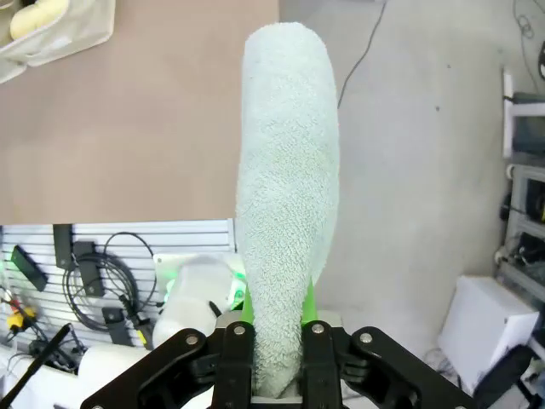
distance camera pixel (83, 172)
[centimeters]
The camera is 49.2 cm from pixel (83, 172).
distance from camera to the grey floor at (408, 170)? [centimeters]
It's roughly 144.7 cm from the lens.
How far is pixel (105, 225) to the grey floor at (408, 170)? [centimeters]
approx 134.6 cm
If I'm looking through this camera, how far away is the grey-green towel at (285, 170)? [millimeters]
Looks like 128 mm.
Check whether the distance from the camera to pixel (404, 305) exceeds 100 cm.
Yes
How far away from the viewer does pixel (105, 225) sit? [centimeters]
The depth is 66.7 cm.
